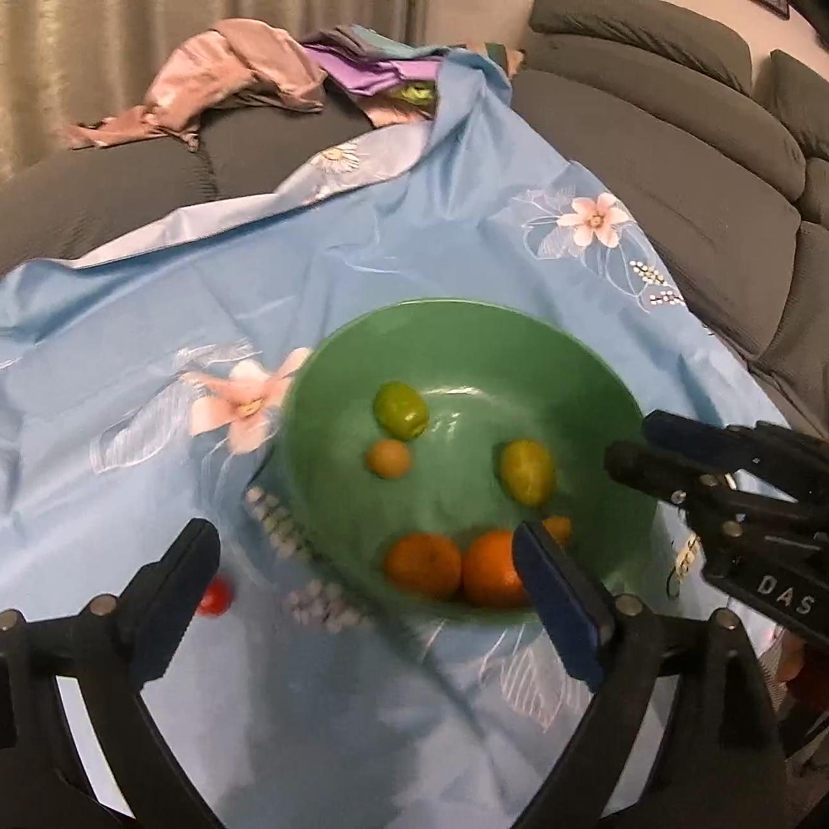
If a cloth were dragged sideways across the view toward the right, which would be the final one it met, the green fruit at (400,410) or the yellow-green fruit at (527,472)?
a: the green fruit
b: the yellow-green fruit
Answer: b
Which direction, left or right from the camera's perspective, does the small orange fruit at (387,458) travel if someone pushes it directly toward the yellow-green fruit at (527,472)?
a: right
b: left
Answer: a
